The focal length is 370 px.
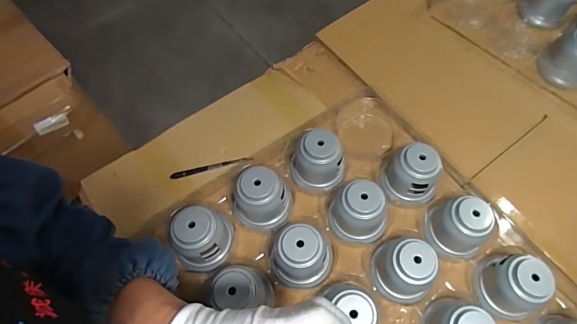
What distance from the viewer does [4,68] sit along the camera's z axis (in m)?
1.023

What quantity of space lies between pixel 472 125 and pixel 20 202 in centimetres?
64.4

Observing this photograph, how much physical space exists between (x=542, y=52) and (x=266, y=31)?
5.143 ft

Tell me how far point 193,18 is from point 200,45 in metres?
0.132

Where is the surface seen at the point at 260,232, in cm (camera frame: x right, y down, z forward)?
(-4.3, 11.0, 56.9)

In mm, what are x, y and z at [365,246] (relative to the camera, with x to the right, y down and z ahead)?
(117, 129, 544)

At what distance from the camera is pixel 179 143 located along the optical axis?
0.652 metres

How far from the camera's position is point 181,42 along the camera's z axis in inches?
67.89

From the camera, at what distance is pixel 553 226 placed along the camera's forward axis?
56.4 centimetres

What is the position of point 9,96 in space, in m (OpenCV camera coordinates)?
(-0.709, -0.166, 1.000)

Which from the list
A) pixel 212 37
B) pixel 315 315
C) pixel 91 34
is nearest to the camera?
pixel 315 315

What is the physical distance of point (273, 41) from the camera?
2043 mm

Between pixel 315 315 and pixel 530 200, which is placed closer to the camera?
pixel 315 315

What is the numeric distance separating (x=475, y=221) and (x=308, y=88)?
0.386 metres

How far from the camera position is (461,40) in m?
0.728

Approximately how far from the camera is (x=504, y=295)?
1.496 ft

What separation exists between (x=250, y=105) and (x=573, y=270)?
597 millimetres

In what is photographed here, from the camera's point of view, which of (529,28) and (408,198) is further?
(529,28)

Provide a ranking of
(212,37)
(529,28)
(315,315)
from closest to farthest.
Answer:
1. (315,315)
2. (529,28)
3. (212,37)

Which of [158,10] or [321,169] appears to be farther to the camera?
[158,10]

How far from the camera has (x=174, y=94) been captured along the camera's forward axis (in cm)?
168.5

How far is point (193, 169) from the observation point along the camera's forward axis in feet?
2.049

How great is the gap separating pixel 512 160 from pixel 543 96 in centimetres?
16.6
